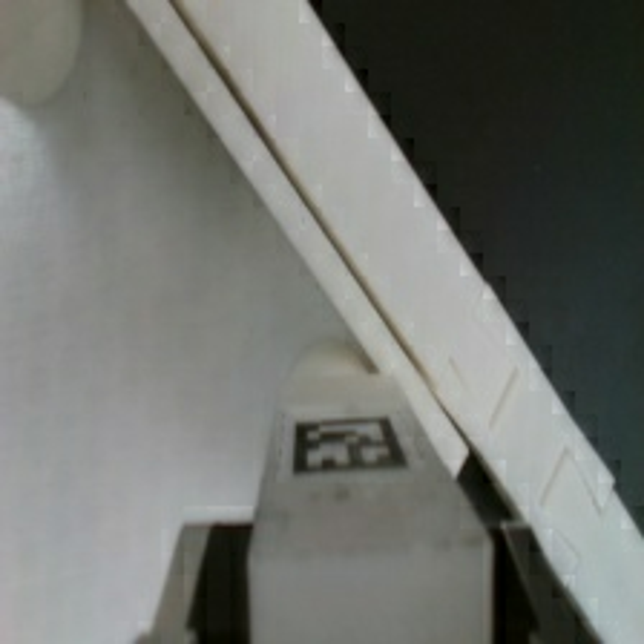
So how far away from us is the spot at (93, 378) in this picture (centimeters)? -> ~13.5 cm
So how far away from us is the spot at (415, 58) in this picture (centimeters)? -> ~14.1 cm
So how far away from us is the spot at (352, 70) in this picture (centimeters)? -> ~13.9 cm
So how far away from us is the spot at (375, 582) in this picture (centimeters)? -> ~5.8 cm
